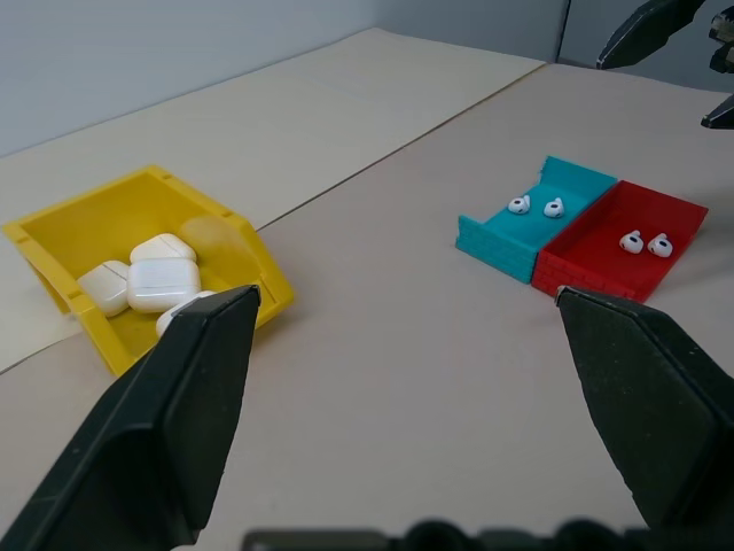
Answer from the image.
Question: Compute the depth of pixel <209, 361> in camera coordinates.
A: 19 centimetres B: 4 centimetres C: 7 centimetres D: 12 centimetres
Answer: C

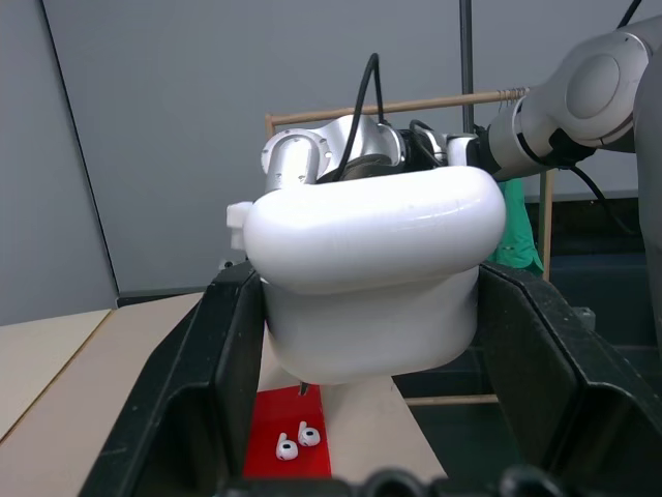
Question: Compute the depth of pixel <299, 297> in camera coordinates.
A: 15 centimetres B: 9 centimetres C: 5 centimetres D: 24 centimetres
Answer: B

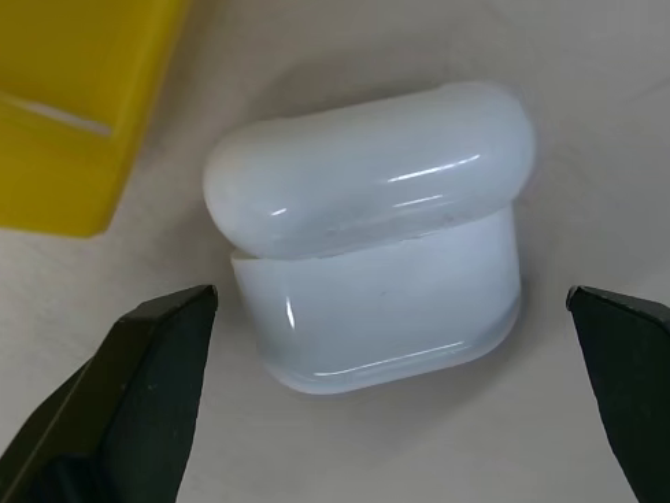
Question: Compute the depth of pixel <29, 287> in camera coordinates.
A: 10 centimetres B: 5 centimetres
Answer: A

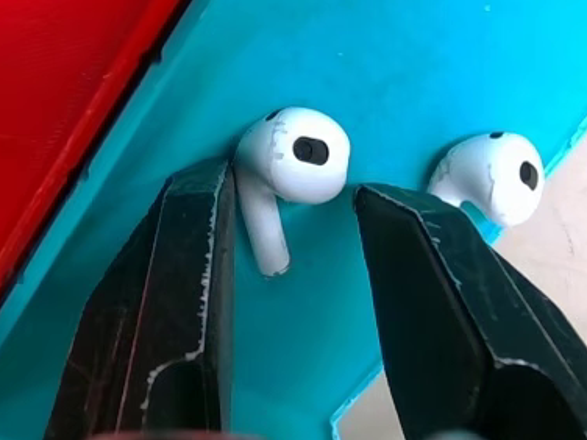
Question: Compute the depth of pixel <323, 63> in camera coordinates.
A: 26 centimetres B: 10 centimetres C: 16 centimetres D: 42 centimetres
Answer: B

